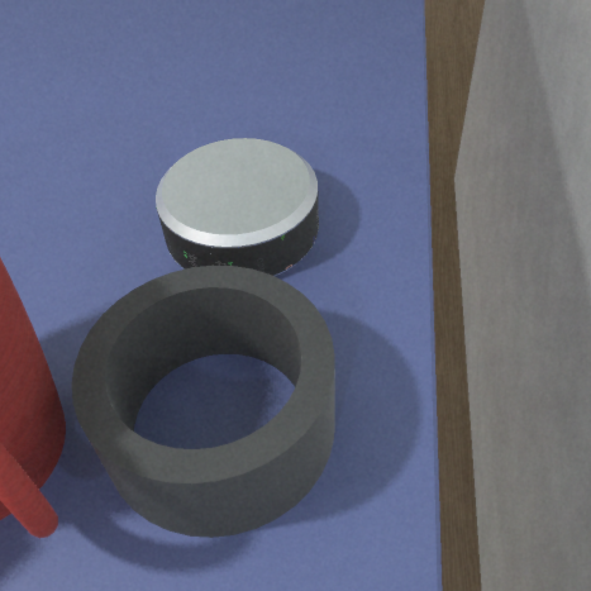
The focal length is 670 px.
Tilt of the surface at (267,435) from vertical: 90 degrees
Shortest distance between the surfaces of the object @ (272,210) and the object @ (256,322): 2.8 centimetres
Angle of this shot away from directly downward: 41 degrees
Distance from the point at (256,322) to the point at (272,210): 6.6 centimetres
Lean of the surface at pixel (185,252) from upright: 0 degrees
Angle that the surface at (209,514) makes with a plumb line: 0 degrees
